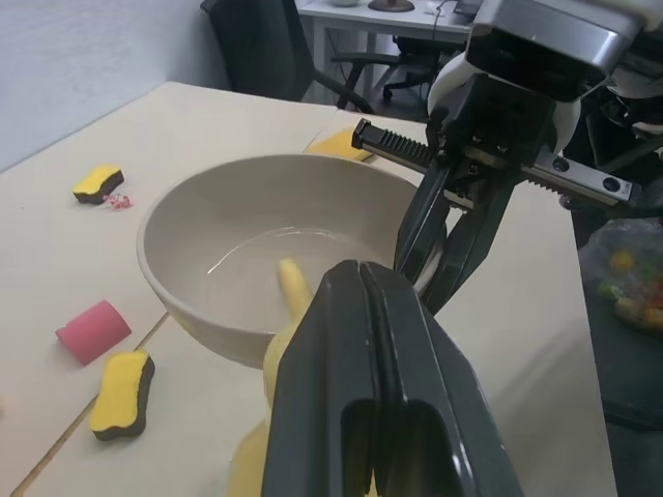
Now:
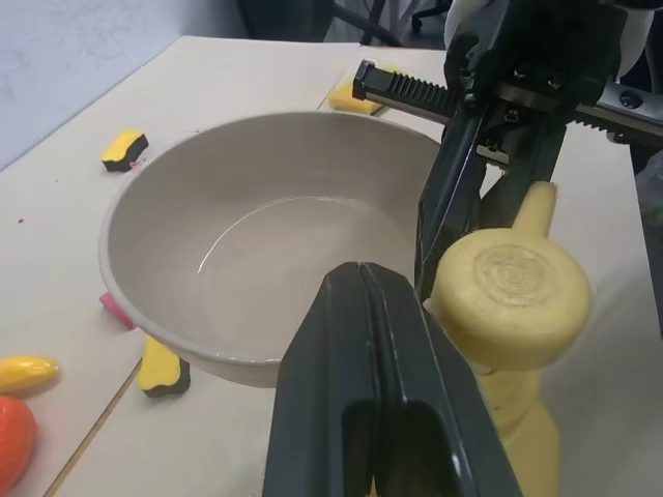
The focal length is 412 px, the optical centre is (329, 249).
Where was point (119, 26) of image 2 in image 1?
[107, 66]
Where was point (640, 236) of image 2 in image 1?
[583, 303]
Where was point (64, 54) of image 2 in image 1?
[48, 86]
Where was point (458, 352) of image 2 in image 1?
on the gripper
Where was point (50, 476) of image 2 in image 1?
out of view
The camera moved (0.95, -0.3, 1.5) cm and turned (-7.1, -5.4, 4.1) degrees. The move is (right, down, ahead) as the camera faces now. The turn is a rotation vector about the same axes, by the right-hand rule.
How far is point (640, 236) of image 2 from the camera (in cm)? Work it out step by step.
In image 1: (583, 303)
Lens distortion: small
With the camera's turn undone = (583, 303) rotated by (7.1, 5.4, -4.1) degrees = (640, 233)
Disparity in y = 233 - 236 = -3 px, too small to triangulate
Depth by eye ≈ 40.7 cm
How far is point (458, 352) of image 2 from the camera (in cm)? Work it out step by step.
In image 1: it moves with the camera, so can't triangulate
Depth by eye ≈ 6.5 cm
